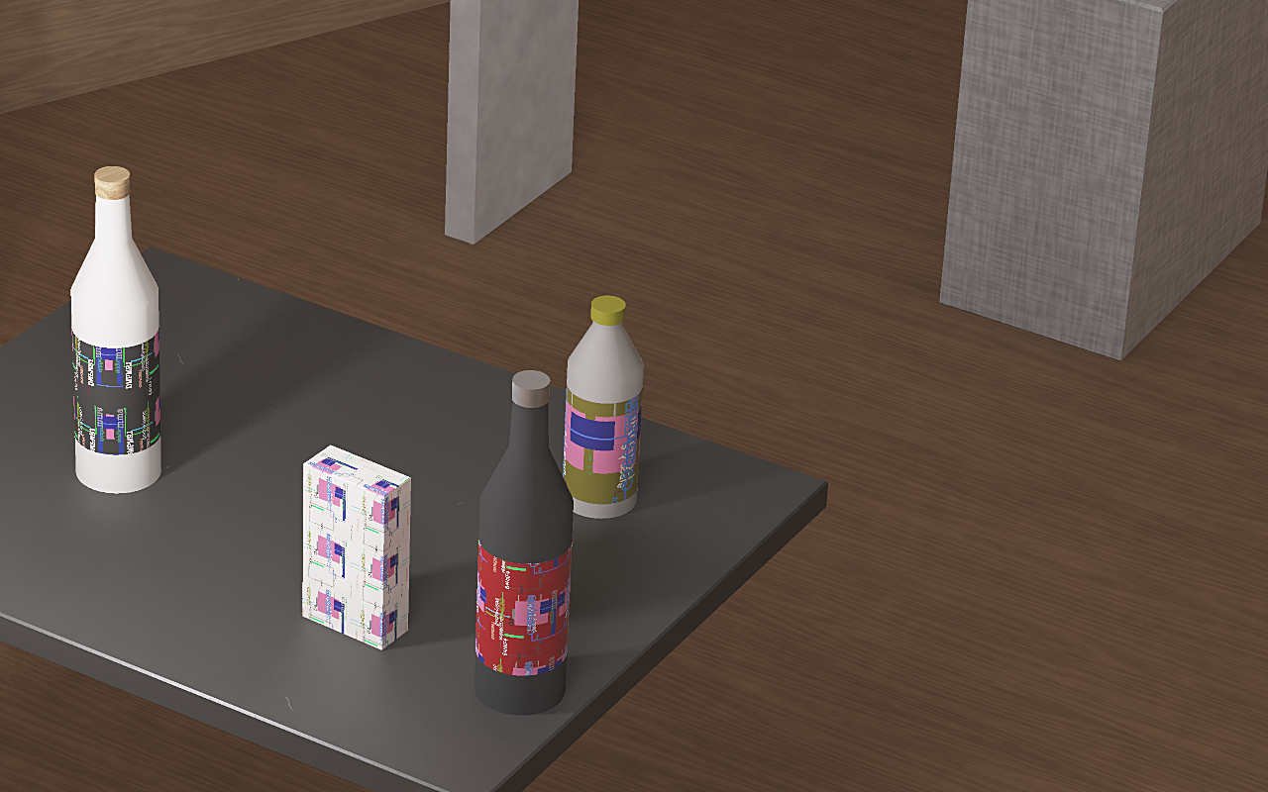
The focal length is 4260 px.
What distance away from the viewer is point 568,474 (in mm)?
3776

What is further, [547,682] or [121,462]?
[121,462]

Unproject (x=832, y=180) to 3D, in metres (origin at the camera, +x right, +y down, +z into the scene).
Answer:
(0.278, -0.301, 5.953)

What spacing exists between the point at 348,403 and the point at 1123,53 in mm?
1727

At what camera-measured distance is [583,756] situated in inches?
187.47

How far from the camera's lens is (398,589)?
3580mm

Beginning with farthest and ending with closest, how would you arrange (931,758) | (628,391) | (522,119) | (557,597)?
(522,119) → (931,758) → (628,391) → (557,597)

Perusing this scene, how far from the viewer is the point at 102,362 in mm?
3712

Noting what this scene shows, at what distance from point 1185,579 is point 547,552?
1838 millimetres

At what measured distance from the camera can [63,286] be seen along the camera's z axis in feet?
18.393

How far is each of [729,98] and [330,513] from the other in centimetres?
268.1

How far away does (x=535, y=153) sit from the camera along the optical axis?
19.099 ft

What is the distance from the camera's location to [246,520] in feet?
12.312

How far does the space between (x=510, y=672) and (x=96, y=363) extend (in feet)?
1.631

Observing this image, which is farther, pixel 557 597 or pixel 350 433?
pixel 350 433

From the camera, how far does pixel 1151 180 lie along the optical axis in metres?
5.446

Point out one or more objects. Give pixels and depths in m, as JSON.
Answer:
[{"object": "bottle", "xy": [524, 564], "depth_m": 3.442}]

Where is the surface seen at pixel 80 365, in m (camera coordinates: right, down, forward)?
(-0.484, -0.026, 3.727)
